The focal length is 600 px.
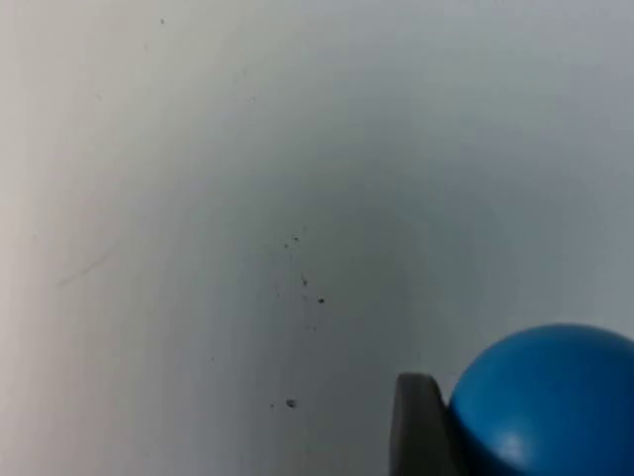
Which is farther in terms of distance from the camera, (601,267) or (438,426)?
(601,267)

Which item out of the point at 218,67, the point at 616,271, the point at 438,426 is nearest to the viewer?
the point at 438,426

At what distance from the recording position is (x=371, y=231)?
0.27 metres

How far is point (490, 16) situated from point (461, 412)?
0.22m

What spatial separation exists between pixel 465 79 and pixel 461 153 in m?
0.03

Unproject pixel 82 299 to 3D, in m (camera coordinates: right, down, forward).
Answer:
(-0.109, 0.021, 0.284)

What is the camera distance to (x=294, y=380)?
0.27 m

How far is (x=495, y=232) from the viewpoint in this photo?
268 mm

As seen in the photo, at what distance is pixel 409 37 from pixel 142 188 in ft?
0.47

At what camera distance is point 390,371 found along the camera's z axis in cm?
26.6

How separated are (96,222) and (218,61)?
3.77 inches

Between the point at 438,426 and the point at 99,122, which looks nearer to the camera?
the point at 438,426

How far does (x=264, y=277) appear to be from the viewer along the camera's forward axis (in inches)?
10.89

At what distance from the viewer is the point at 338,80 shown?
11.11 inches

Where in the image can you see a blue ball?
[550,406]

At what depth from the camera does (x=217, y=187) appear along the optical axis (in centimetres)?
28.3

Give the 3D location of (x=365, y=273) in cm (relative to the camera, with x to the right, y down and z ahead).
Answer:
(2.2, 0.8, 27.2)

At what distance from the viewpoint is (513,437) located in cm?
9.8
